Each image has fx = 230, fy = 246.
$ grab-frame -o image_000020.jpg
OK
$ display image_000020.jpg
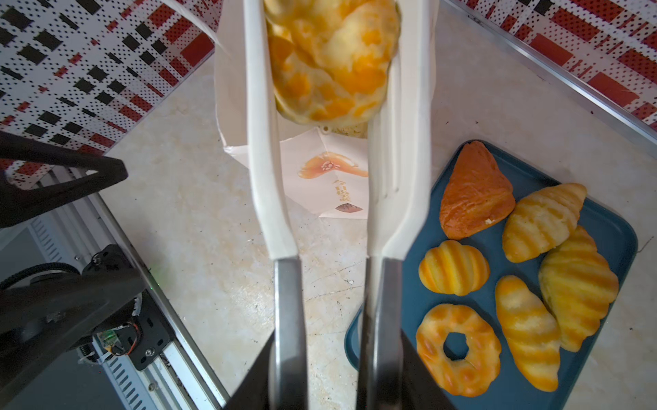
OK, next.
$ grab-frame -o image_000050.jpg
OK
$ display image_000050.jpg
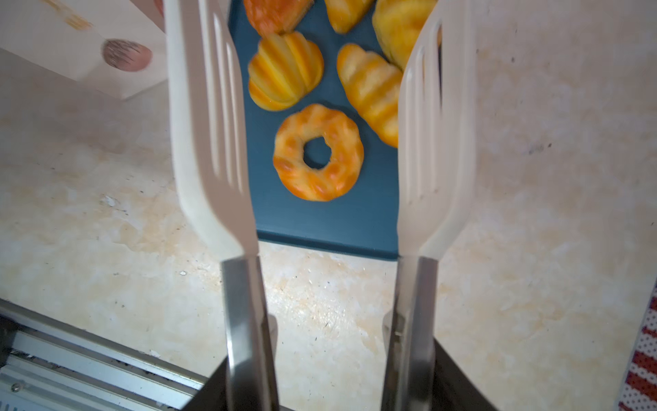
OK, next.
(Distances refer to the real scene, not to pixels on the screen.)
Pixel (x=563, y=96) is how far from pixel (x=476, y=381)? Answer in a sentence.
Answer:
They're about 35.7 cm apart.
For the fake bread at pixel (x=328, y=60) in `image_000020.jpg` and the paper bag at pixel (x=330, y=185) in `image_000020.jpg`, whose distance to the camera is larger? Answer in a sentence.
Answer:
I think the paper bag.
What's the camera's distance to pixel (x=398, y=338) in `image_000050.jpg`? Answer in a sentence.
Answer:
It's about 7.2 cm away.
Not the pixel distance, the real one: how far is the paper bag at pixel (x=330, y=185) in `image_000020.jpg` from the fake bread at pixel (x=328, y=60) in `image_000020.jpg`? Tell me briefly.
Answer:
Approximately 14.5 cm.
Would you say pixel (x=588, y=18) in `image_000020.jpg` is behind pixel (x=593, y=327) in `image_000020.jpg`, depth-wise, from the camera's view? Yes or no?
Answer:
yes
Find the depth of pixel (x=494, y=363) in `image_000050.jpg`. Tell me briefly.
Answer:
Looks like 29.2 cm.
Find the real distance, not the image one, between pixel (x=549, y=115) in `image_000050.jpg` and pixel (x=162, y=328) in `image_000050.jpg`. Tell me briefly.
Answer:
Approximately 55.3 cm.
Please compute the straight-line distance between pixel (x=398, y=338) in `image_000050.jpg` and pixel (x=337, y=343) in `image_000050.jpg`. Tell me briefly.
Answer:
Just about 25.5 cm.
